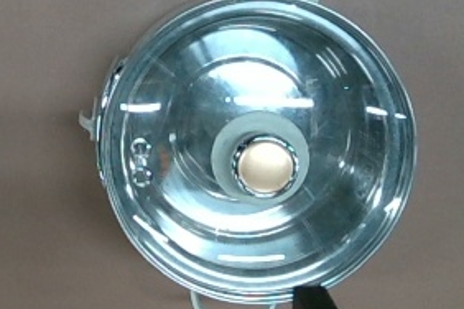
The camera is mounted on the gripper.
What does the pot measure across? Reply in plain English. The pot: about 24.1 centimeters.
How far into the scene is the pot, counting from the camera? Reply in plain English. Approximately 45.1 centimeters.
